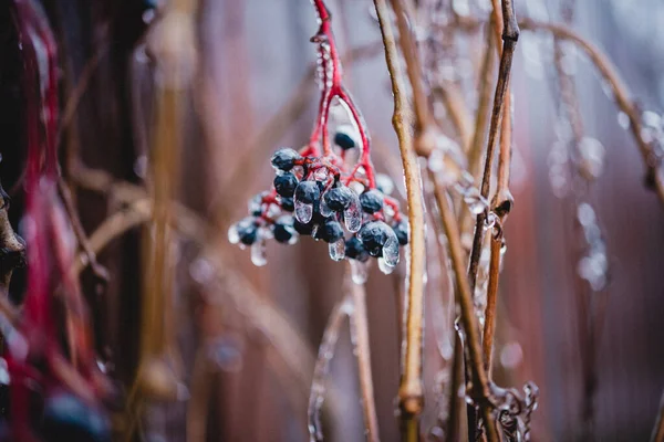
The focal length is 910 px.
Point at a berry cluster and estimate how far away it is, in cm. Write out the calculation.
Pixel: (324, 209)
Opposite edges: (251, 200), (406, 222)
Span in pixels = √((406 − 251)² + (222 − 200)²) = 157 px
True span ≈ 4.2 cm
Depth = focal length × true span / span in pixels = 910 × 4.2 / 157 = 24.3 cm
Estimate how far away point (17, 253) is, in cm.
24.7
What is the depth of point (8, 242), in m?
0.245
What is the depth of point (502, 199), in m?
0.241
